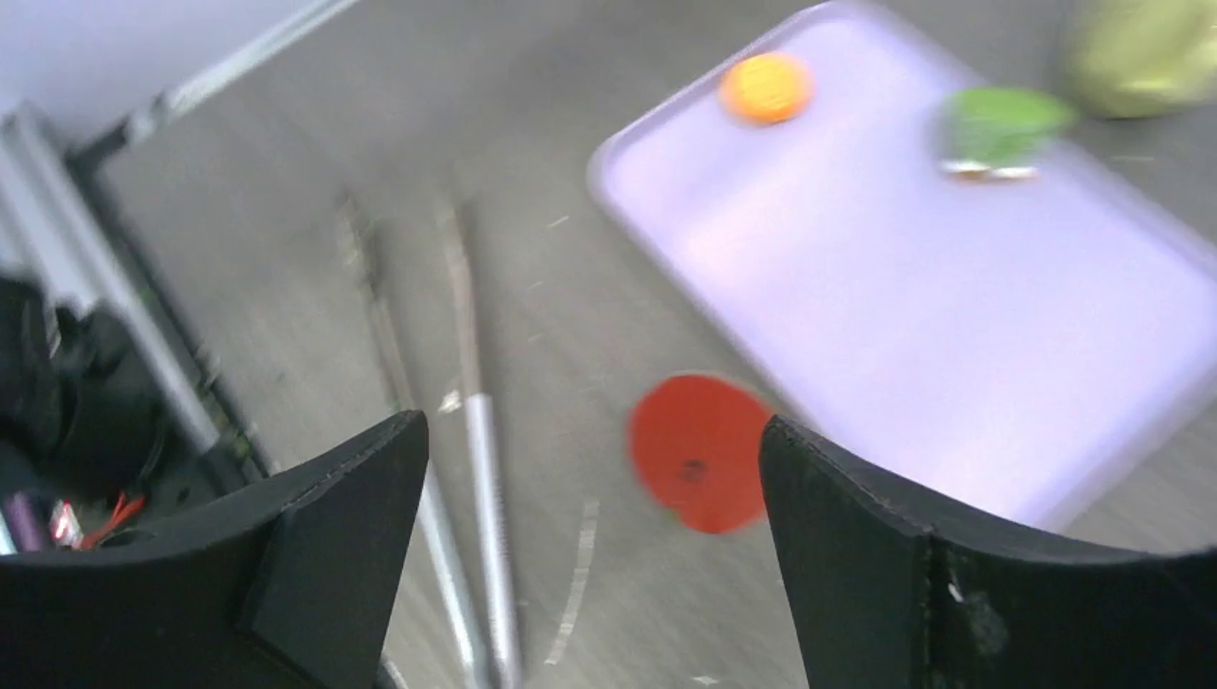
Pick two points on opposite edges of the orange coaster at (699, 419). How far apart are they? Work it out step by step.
Physical span ≈ 8.0 cm
Edge pixels: (692, 527), (704, 375)
Apparent span = √((704 − 692)² + (527 − 375)²) = 152 px
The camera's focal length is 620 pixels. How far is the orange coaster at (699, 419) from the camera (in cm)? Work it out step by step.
Distance = focal length × physical span ÷ apparent span = 620 × 8.0 ÷ 152 = 32.6 cm
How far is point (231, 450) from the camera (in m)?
0.352
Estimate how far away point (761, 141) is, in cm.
38.9
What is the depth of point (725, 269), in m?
0.359
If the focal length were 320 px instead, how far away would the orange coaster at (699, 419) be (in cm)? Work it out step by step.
Distance = focal length × physical span ÷ apparent span = 320 × 8.0 ÷ 152 = 16.8 cm
